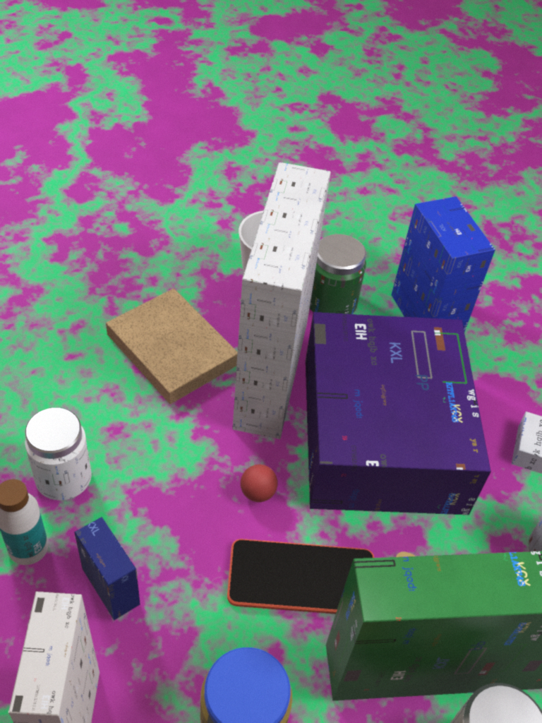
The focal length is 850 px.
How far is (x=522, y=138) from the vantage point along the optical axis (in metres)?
1.474

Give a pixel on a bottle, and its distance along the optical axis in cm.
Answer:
(21, 524), 84.4 cm

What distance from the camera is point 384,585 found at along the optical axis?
709mm

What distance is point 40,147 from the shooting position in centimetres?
136.0

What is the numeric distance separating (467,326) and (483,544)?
33.6 cm

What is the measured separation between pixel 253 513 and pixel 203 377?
19.3 cm

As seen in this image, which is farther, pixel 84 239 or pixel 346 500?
pixel 84 239

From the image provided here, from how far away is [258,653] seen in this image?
76.3cm

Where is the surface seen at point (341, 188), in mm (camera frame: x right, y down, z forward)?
(112, -276, 1350)

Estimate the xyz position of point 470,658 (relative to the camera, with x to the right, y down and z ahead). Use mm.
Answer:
(182, 271, 774)

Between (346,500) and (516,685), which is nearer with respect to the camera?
(516,685)

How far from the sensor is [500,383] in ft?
3.660

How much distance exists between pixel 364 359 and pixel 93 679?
1.494 ft

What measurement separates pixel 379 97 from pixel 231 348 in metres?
0.676

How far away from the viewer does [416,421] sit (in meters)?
0.946

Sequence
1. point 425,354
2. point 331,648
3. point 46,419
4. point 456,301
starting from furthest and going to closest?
point 456,301 → point 425,354 → point 46,419 → point 331,648

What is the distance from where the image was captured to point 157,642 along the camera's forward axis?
33.96 inches

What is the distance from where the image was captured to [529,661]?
31.21 inches
